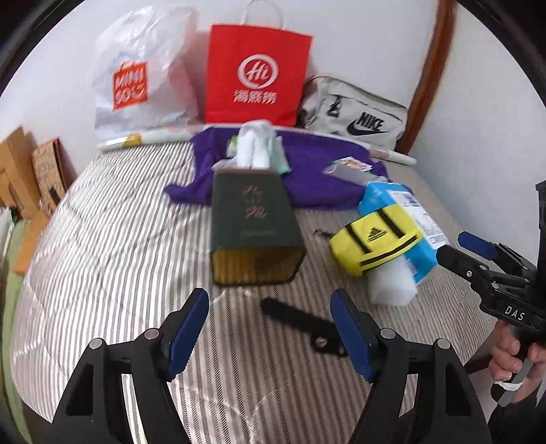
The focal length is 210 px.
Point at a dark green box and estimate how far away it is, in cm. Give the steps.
Location: (252, 222)
Edge pixels: (211, 227), (300, 229)
Span in the image = sqrt((300 - 211)**2 + (229 - 227)**2) = 89 px
Real span ~ 7.5 cm
Depth = focal length * real span / span in the image = 210 * 7.5 / 89 = 17.7 cm
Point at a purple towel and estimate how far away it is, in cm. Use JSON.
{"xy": [307, 164], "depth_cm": 38.2}
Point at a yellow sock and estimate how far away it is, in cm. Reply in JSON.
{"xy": [371, 242], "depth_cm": 21.7}
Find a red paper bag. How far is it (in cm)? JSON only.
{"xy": [256, 75], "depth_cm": 36.2}
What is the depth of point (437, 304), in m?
0.22
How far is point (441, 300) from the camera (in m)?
0.22
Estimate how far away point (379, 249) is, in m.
0.21
